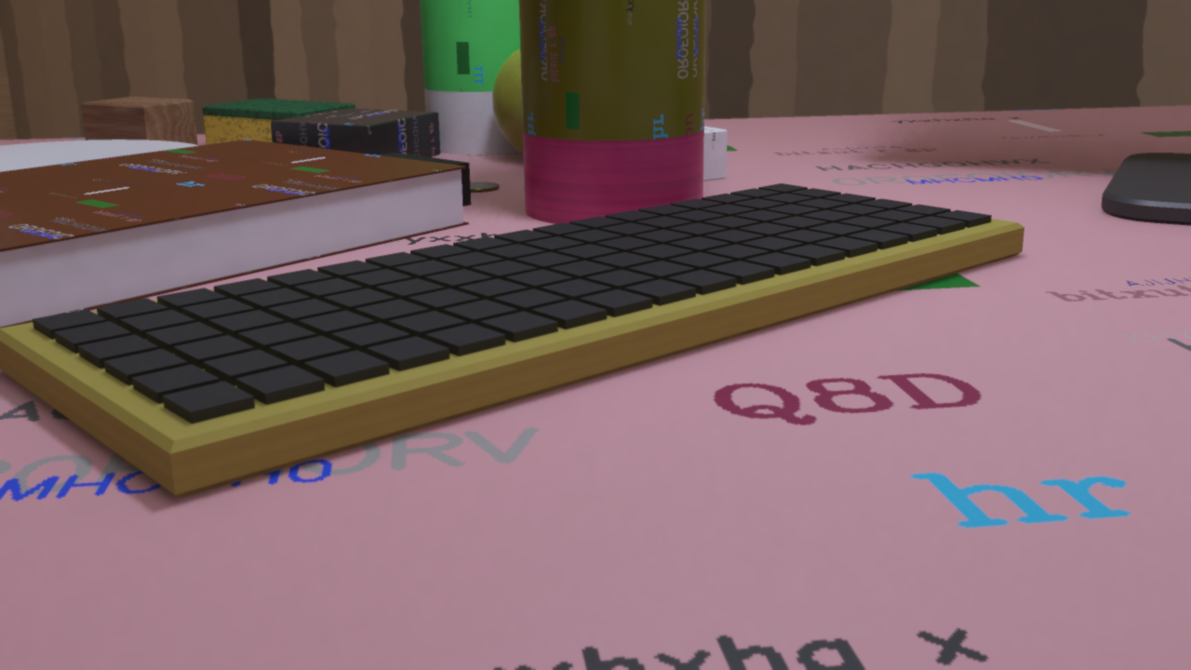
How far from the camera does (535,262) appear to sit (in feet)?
1.415

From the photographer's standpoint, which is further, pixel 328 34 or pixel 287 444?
pixel 328 34

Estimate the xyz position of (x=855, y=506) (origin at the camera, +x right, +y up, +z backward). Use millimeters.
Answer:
(58, -38, -275)

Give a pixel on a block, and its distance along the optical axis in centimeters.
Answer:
[140,119], 80.8 centimeters

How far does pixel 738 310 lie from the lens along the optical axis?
0.396 metres

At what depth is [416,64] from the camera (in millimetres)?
3348

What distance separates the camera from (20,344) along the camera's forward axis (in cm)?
35.5

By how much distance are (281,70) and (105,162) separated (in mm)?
3066

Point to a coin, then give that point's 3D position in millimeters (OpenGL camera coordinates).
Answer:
(484, 187), at (-60, 80, -671)

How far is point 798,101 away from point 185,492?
9.229 feet

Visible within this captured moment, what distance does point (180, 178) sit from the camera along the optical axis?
0.553 metres

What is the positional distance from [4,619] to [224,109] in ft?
2.112

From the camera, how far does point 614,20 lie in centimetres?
54.6

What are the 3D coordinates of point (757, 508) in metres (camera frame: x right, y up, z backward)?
(0.036, -0.038, -0.274)

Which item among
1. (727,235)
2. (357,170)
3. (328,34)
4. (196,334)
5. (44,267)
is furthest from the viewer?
(328,34)

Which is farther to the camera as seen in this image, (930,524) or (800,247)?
(800,247)

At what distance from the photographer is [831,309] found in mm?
432

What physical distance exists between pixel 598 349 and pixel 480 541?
109 mm

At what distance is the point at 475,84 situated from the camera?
0.791 meters
